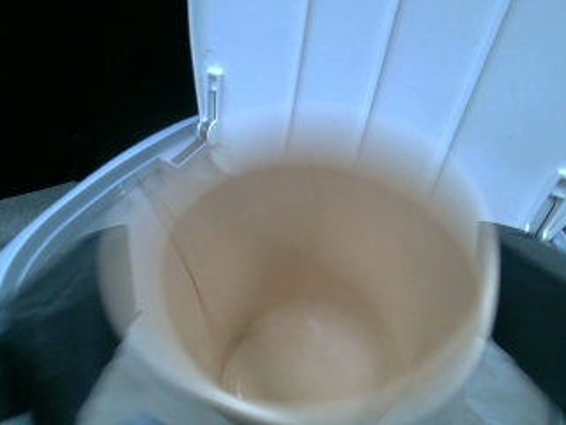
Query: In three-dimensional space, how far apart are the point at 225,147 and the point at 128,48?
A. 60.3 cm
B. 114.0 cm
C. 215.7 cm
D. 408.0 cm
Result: B
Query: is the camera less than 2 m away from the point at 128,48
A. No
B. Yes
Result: B
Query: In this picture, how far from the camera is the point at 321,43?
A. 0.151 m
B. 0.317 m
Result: A
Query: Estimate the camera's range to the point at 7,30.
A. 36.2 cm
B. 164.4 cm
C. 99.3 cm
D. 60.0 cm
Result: C
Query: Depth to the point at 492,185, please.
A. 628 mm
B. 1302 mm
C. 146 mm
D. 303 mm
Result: C
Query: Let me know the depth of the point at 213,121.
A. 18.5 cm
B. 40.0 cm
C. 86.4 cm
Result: A
